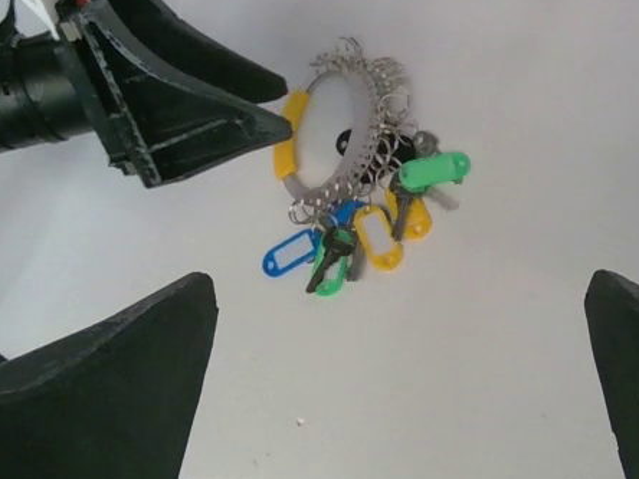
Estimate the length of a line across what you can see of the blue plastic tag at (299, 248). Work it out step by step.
True span ≈ 4.7 cm
Edge pixels: (263, 270), (319, 237)
Apparent span = √((319 − 263)² + (270 − 237)²) = 65 px
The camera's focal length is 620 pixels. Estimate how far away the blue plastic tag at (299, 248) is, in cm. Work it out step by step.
Distance = focal length × true span / apparent span = 620 × 4.7 / 65 = 44.8 cm
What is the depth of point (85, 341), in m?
0.10
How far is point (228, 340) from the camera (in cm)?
43.4
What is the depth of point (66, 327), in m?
0.48
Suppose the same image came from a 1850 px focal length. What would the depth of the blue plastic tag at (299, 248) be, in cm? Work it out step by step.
Distance = focal length × true span / apparent span = 1850 × 4.7 / 65 = 133.8 cm
